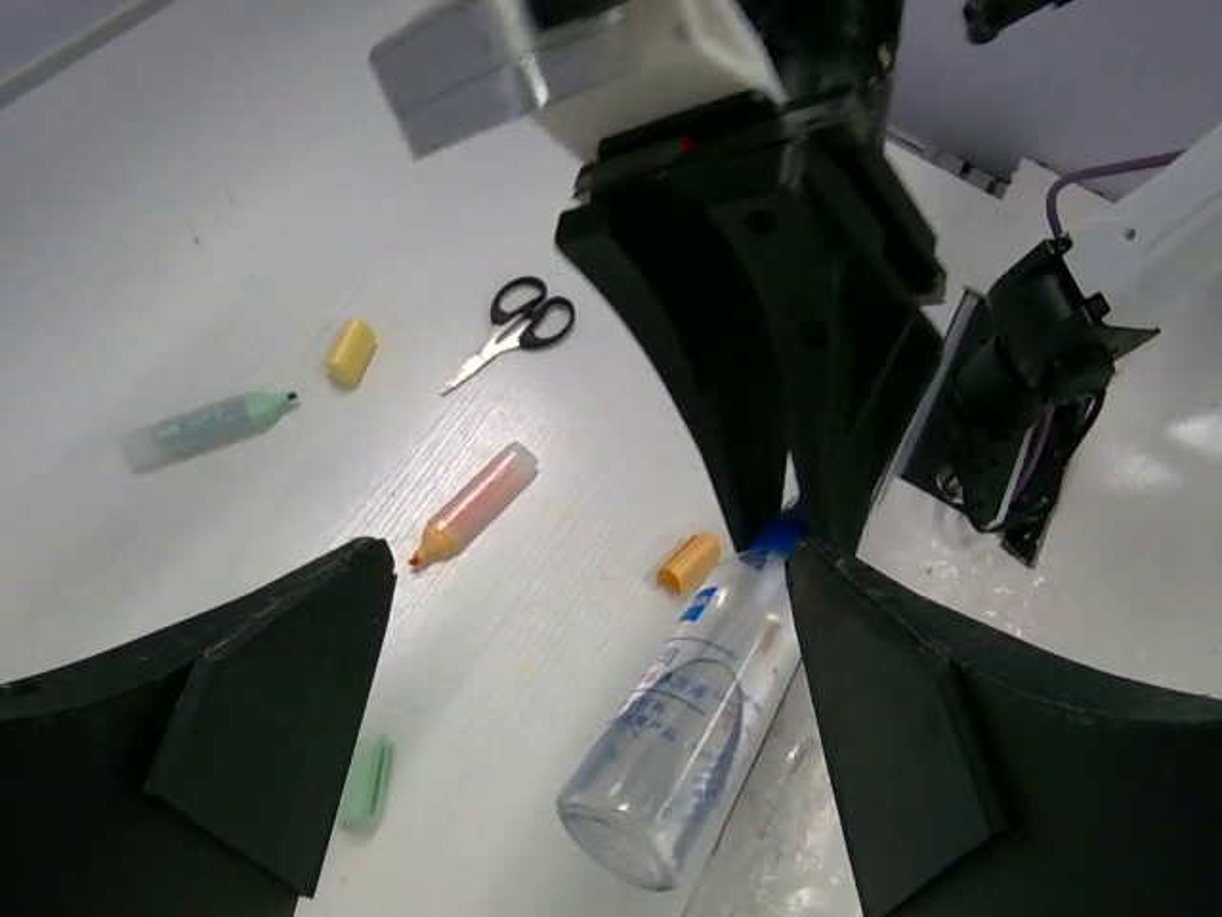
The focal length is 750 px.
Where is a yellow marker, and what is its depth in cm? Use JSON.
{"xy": [350, 354], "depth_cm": 48.9}
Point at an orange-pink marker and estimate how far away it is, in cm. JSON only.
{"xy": [506, 476], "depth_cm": 47.4}
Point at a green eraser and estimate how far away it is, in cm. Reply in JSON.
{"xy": [363, 803], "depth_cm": 37.7}
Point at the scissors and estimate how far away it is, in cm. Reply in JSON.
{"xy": [520, 323], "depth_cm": 54.0}
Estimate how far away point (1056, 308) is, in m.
0.445
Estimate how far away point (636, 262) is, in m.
0.194
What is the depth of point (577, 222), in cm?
19.3
